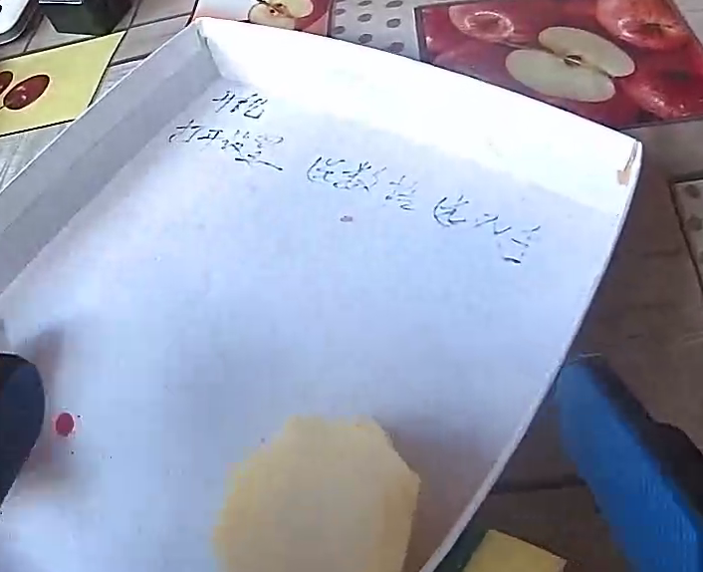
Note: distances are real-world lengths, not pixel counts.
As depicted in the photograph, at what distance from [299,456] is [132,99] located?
216 millimetres

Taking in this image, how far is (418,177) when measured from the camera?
0.887 ft

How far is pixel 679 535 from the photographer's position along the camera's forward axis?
0.073 meters

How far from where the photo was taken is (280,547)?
176 mm

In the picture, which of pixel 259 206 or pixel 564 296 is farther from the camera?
pixel 259 206

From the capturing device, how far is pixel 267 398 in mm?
228

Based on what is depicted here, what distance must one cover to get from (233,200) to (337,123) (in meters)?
0.065

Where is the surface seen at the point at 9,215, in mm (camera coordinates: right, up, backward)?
(-170, 30, -272)

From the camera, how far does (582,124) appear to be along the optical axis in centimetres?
21.7

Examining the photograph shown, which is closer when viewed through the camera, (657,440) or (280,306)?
(657,440)

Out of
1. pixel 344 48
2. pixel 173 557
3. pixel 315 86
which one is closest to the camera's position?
pixel 173 557

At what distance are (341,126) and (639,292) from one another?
16.2 centimetres

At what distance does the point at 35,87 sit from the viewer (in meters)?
0.390

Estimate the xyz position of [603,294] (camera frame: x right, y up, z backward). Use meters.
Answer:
(0.099, -0.006, -0.227)

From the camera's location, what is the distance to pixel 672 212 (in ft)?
0.777

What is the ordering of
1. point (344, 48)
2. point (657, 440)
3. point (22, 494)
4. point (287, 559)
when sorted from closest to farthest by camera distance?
point (657, 440) < point (287, 559) < point (22, 494) < point (344, 48)

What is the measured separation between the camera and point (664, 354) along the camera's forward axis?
0.686ft

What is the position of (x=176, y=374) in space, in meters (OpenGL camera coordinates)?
(-0.069, -0.037, -0.240)

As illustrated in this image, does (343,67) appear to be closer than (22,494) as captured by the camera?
No

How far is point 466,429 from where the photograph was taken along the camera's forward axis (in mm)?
206

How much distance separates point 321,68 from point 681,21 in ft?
0.696

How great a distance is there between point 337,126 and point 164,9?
0.707 feet

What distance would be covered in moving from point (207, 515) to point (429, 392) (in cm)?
9.0
